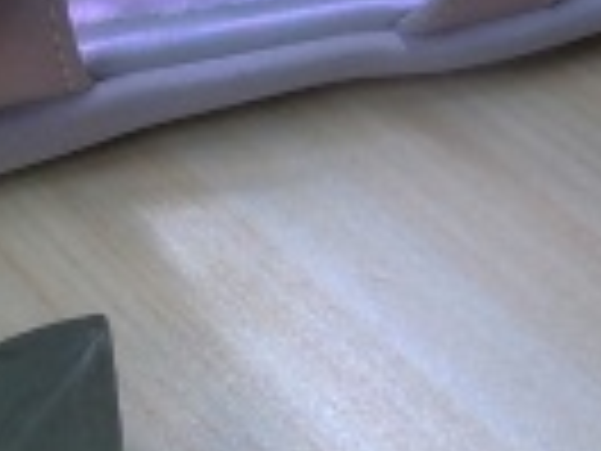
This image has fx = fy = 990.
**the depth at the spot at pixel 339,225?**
That's 4.8 in.

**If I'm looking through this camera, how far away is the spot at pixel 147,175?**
Its depth is about 5.1 in.

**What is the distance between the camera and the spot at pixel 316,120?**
5.1 in or so.

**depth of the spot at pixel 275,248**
Maybe 4.7 in.

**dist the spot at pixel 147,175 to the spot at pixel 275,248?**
Around 0.8 in.

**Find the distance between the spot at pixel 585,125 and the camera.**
It's about 4.9 in away.

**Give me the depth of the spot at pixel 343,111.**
That's 5.1 in.

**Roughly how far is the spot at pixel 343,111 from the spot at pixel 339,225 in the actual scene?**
It's about 0.7 in.

